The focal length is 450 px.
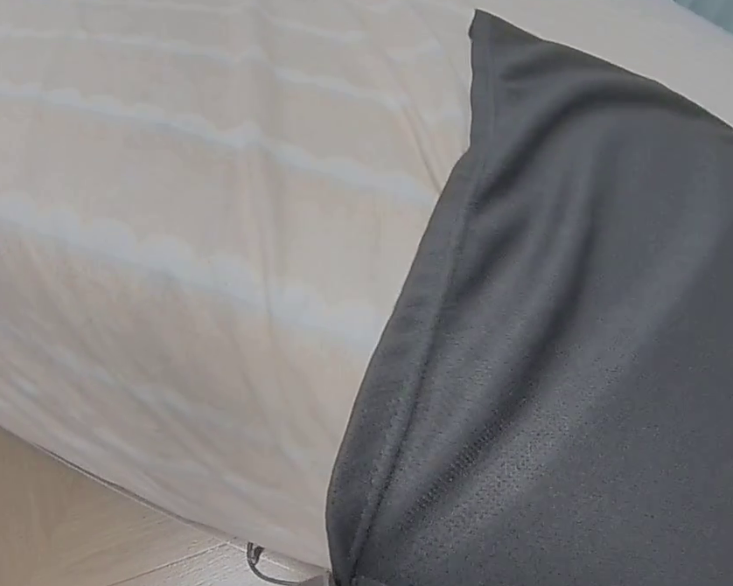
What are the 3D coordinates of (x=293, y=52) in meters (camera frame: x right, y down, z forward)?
(-0.045, -0.156, 0.278)

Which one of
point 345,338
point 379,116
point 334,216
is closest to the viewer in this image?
point 345,338

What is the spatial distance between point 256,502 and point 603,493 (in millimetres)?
209

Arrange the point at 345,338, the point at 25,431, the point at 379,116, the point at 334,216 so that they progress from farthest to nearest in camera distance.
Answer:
the point at 25,431, the point at 379,116, the point at 334,216, the point at 345,338

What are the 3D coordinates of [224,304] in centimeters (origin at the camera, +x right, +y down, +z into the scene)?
(-5.4, 0.4, 16.9)

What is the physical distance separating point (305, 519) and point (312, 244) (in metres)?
0.175

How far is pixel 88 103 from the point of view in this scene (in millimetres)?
216

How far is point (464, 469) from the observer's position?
0.124 m

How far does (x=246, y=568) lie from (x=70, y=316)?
1.306 feet

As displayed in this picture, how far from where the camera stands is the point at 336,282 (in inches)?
6.84

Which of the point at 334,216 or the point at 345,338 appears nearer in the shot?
the point at 345,338

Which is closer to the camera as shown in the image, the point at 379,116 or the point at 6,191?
the point at 6,191

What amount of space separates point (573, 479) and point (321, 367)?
0.096 m

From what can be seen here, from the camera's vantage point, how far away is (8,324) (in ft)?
0.686

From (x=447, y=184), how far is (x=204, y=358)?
0.134 m

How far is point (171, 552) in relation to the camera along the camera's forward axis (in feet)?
1.435

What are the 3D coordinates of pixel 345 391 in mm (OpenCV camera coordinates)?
(-8, 37, 169)

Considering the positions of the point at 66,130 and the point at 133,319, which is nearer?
the point at 133,319

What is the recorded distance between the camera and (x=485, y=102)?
0.261m

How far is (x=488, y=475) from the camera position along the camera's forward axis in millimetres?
125

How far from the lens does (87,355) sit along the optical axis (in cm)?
19.9

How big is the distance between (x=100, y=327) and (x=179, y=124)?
0.351 feet

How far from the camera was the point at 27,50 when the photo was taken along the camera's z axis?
24.9 centimetres
